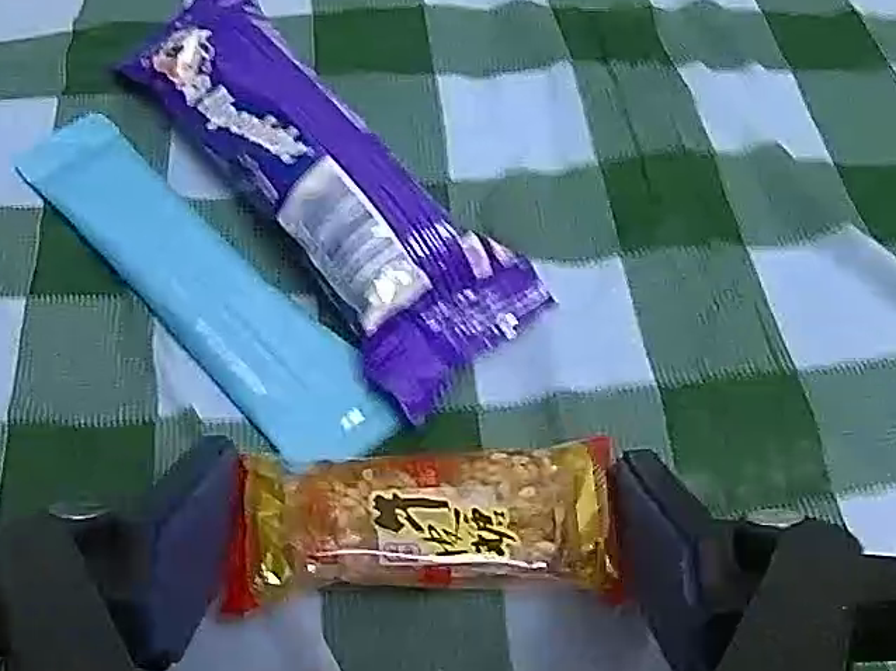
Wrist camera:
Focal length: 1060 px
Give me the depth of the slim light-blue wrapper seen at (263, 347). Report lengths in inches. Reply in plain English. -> The range from the camera to the slim light-blue wrapper seen at (263, 347) is 7.1 inches.
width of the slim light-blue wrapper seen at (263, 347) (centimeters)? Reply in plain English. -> The slim light-blue wrapper seen at (263, 347) is approximately 2.0 centimeters in width.
